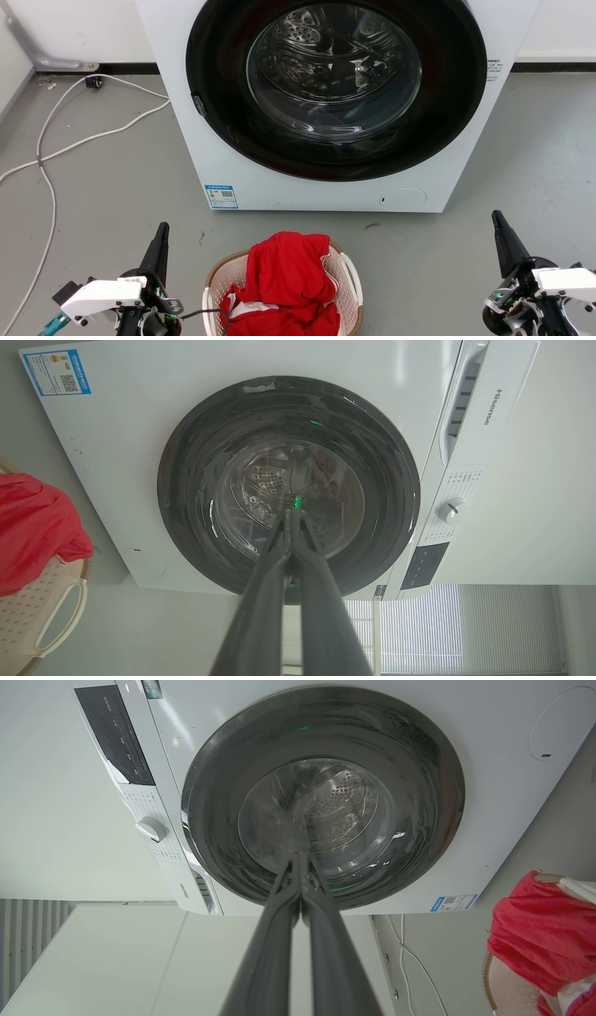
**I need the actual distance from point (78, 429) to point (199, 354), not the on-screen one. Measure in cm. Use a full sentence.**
The vector from point (78, 429) to point (199, 354) has a length of 30 cm.

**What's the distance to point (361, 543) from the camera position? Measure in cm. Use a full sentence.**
From where the picture was taken, point (361, 543) is about 50 cm away.

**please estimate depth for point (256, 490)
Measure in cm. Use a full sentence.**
The range from the camera to point (256, 490) is 51 cm.

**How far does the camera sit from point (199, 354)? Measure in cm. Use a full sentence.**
Point (199, 354) is at a depth of 35 cm.

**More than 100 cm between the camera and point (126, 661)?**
no

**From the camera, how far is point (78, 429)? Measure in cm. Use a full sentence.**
Point (78, 429) appears at a camera distance of 44 cm.

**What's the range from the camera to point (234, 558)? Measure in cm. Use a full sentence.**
From where the picture was taken, point (234, 558) is about 54 cm away.

